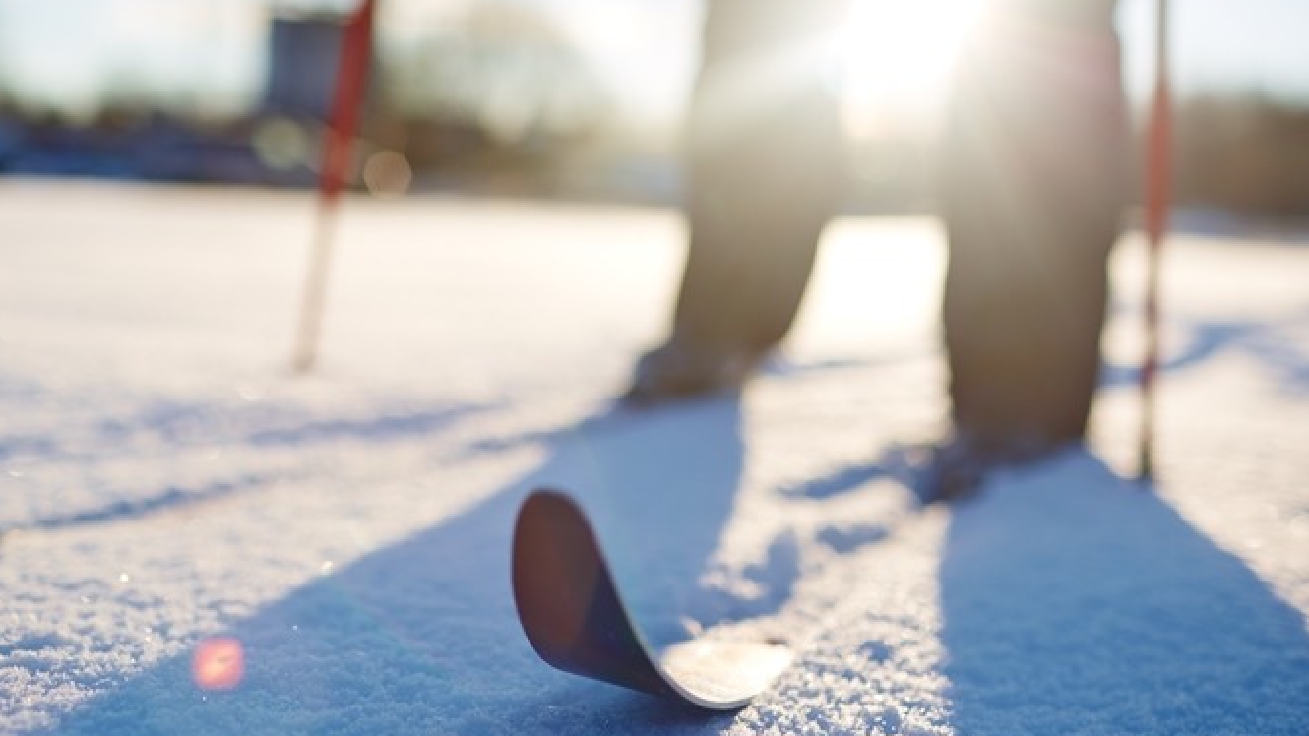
the ski at (607,626) camera distance: 60.3 cm
